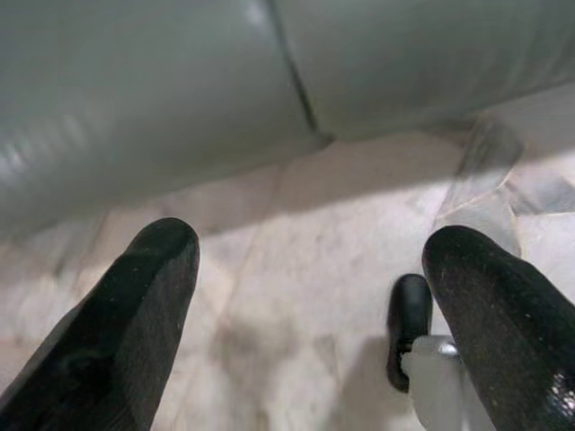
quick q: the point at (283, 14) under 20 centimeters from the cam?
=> no
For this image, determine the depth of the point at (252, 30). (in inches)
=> 11.7 inches
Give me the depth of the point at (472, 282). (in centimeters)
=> 8.2 centimeters
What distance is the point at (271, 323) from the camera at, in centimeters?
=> 70.8 centimeters
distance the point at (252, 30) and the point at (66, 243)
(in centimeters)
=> 79.4 centimeters
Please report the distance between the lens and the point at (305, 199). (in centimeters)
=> 72.2 centimeters
